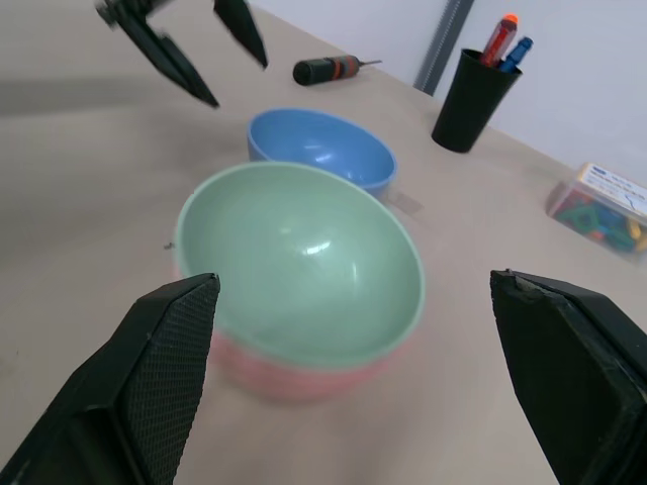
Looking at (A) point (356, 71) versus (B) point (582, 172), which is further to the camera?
(A) point (356, 71)

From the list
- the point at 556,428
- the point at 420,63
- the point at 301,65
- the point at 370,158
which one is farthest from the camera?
the point at 420,63

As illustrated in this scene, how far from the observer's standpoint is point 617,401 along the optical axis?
57mm

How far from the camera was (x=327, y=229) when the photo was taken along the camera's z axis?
0.28m

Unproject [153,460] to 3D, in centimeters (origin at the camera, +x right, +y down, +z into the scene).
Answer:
(-2.6, 3.5, 6.3)

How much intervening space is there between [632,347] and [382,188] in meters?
0.27

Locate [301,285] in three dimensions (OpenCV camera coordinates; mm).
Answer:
(-11, 28, 260)

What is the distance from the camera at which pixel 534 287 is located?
0.08m

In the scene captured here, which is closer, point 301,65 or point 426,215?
point 426,215

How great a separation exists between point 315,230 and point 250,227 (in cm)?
4.7

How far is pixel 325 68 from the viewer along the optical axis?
1.903 ft

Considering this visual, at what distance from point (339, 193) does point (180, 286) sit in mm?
192

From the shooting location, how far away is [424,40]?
32.85 inches

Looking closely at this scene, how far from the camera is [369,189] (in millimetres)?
303

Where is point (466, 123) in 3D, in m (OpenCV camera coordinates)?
(0.197, -0.158, 0.527)

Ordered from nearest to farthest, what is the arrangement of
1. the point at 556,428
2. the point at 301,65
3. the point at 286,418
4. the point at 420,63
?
the point at 556,428 < the point at 286,418 < the point at 301,65 < the point at 420,63

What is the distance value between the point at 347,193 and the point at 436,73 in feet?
2.24

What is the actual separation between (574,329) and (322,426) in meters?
0.17

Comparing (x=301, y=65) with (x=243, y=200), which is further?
(x=301, y=65)

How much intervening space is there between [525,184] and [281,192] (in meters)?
0.44

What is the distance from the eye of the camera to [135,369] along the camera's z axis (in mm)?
60

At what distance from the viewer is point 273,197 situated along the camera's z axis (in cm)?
26.2

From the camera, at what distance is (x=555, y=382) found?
71 millimetres
